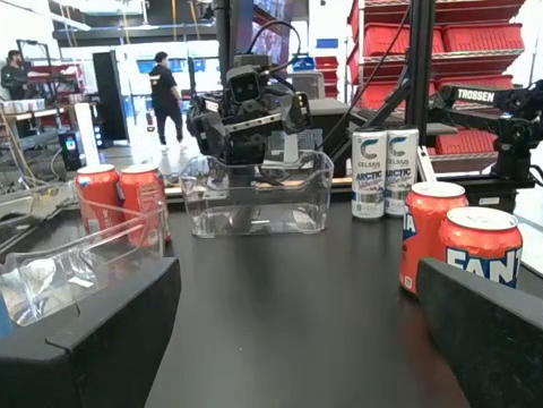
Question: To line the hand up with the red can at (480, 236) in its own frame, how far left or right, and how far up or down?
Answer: right: 15.6 cm, down: 6.6 cm

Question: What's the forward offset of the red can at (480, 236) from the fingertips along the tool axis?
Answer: 17.2 cm

